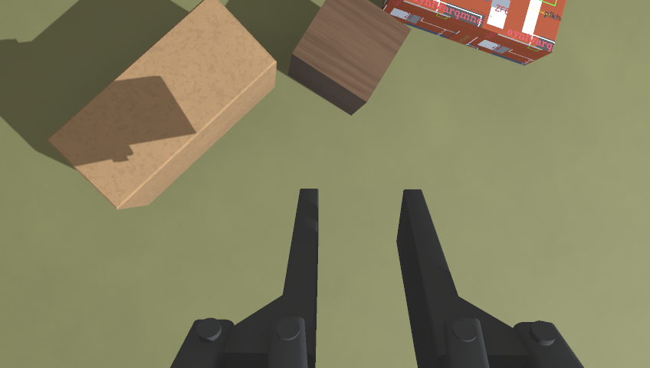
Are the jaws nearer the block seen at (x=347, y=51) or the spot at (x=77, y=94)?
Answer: The block seen at (x=347, y=51)
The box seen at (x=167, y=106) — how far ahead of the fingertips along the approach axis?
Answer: 3.1in
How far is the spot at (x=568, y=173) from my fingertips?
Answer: 8.0in
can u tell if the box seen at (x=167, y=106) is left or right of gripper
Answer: Left
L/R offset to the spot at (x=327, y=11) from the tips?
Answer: Left 0.4in
